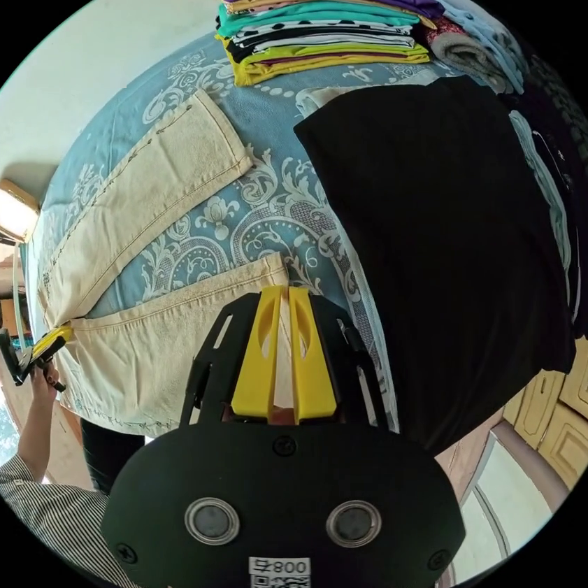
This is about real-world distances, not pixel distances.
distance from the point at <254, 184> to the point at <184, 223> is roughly 0.09 metres
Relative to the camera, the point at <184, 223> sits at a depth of 0.20 metres.
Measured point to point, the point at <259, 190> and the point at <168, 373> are 0.25 metres apart.
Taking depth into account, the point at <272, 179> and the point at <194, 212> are 0.10 metres apart.
